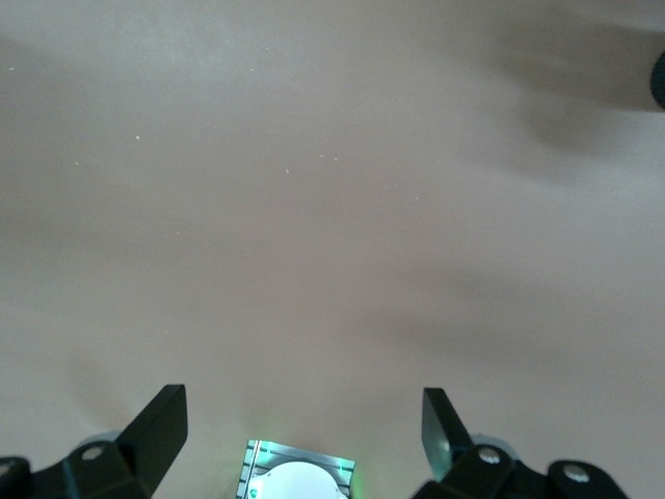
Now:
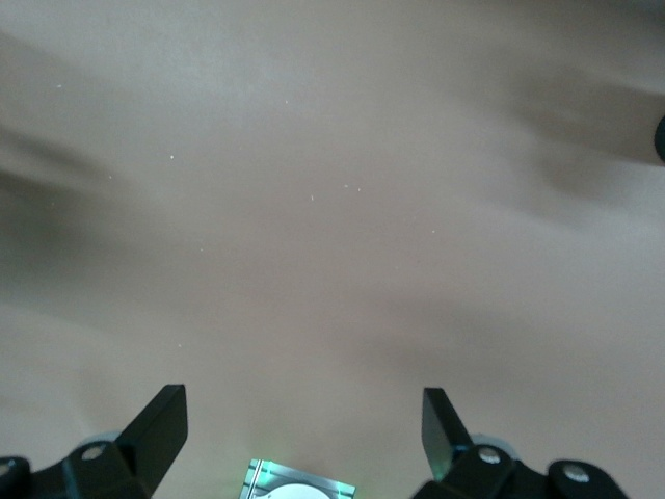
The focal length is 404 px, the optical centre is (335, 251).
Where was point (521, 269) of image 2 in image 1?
[511, 232]
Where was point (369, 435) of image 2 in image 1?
[365, 409]
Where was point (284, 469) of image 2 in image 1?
[282, 448]
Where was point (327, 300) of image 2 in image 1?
[312, 277]
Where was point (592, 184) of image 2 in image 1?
[584, 136]
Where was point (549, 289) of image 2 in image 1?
[542, 251]
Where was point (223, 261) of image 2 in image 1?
[202, 243]
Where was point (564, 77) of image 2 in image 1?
[549, 20]
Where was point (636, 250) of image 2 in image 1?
[633, 204]
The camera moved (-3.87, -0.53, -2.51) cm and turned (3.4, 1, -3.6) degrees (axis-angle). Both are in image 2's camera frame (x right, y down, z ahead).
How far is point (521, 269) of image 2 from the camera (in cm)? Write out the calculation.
In image 1: (511, 232)
Lens distortion: small
With the camera's turn undone = (511, 232) rotated by (-3.4, -1, 3.6) degrees = (503, 267)
Parallax in x = 503 - 521 = -18 px
Pixels from centre = 503 - 335 = 168 px
Depth = (focal length · move right - pixels from centre · move ahead) / parallax = (404 · (-3.87) - 168 · (-2.51)) / (-18) = (-1563.48 - (-421.68)) / (-18) = -1141.8 / (-18) = 63.4 cm
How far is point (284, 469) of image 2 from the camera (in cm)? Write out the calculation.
In image 1: (282, 448)
Lens distortion: small
With the camera's turn undone = (282, 448) rotated by (-3.4, -1, 3.6) degrees = (260, 475)
Parallax in x = 260 - 284 = -24 px
Pixels from centre = 260 - 335 = -75 px
Depth = (focal length · move right - pixels from centre · move ahead) / parallax = (404 · (-3.87) - (-75) · (-2.51)) / (-24) = (-1563.48 - 188.25) / (-24) = -1751.73 / (-24) = 73.0 cm
